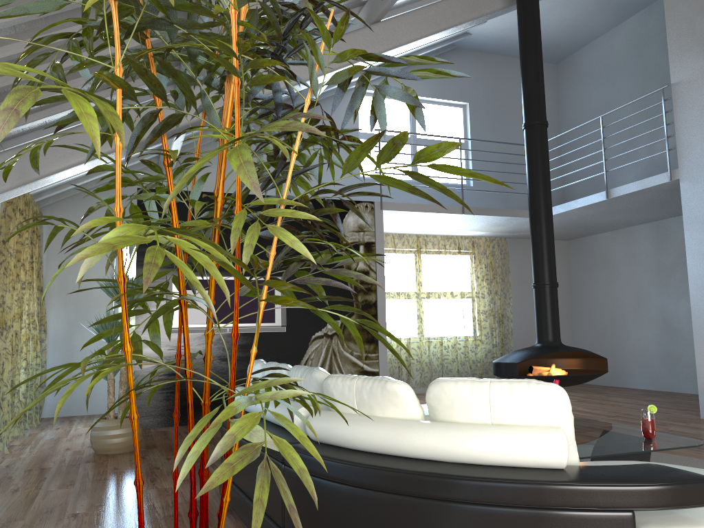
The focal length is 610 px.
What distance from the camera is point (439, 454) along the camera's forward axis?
1.97m

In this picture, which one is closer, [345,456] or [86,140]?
[345,456]

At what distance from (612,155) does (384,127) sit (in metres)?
9.51

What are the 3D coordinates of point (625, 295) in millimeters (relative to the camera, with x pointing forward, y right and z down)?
(9606, 4306, 504)

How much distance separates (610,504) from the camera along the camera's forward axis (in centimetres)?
172

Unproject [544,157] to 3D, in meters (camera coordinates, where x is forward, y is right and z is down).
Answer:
(6.06, 1.92, -1.06)

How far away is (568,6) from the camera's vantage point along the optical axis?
923cm

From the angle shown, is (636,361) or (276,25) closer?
(276,25)

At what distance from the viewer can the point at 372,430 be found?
2137 mm

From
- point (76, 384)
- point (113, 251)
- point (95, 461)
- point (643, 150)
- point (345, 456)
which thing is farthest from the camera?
point (643, 150)

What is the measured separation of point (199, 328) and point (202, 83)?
18.3 feet

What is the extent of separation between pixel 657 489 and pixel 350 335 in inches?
227

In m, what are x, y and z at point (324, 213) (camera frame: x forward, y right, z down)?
(1.29, -0.06, -0.11)

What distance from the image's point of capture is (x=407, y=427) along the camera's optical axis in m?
2.06

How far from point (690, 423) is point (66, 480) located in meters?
5.53

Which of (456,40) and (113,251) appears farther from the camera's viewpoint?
(456,40)

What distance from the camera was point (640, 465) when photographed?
1896 mm

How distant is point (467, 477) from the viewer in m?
1.85

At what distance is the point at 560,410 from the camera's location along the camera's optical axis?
1.90m

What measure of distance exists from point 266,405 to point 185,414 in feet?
18.0

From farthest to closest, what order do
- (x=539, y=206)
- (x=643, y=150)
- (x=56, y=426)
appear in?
(x=643, y=150) > (x=56, y=426) > (x=539, y=206)

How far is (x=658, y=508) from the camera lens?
5.63ft

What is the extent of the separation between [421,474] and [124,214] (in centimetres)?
119
